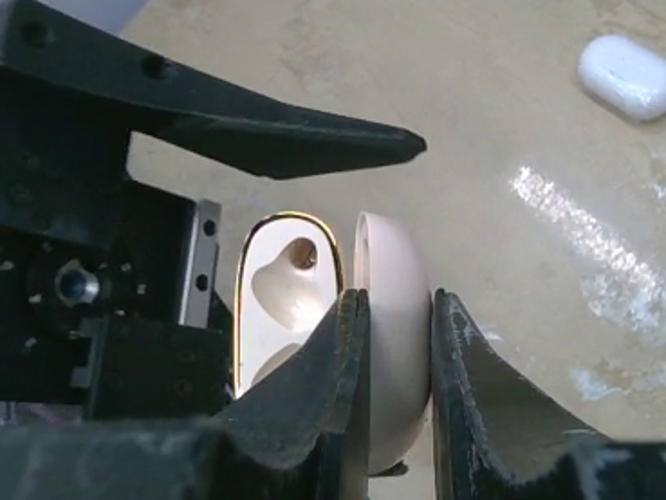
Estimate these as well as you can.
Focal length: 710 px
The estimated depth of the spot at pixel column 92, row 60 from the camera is twenty centimetres.
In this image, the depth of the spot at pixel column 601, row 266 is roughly forty centimetres.
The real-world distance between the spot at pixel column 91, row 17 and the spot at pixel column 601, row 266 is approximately fifty-six centimetres.
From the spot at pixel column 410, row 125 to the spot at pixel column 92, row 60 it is thirty-two centimetres.
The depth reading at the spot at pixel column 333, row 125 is twenty-one centimetres.
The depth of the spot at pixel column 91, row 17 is seventy-one centimetres.
